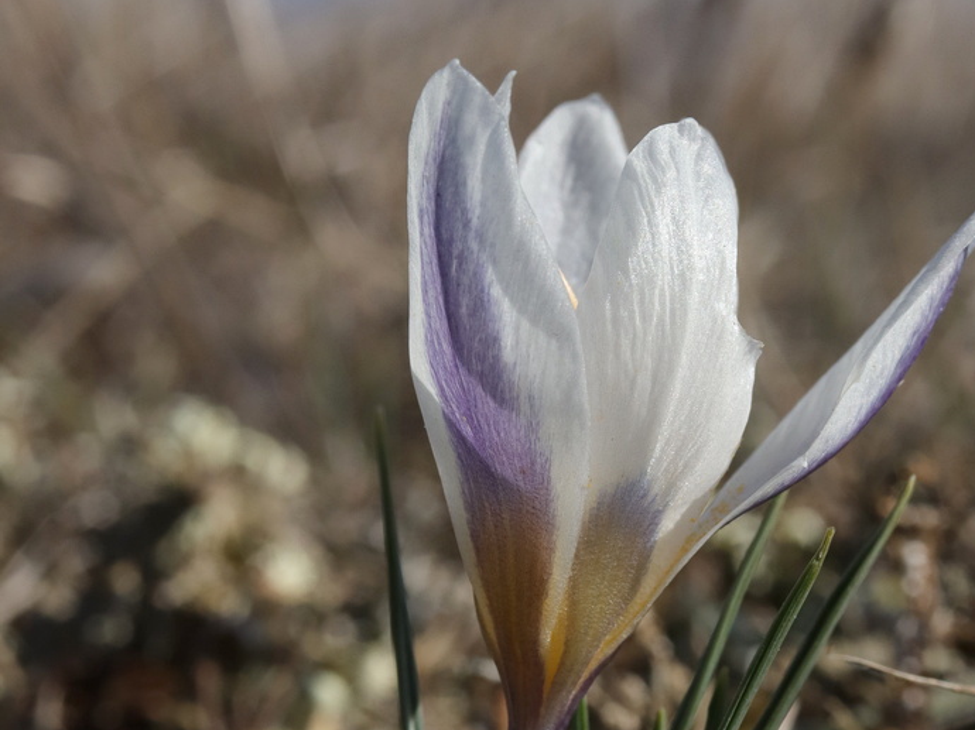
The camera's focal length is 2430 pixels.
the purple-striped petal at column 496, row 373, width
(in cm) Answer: about 0.8 cm
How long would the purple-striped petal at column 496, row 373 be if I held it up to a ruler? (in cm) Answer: about 3.1 cm
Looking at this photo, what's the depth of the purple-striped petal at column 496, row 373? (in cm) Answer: about 11.7 cm
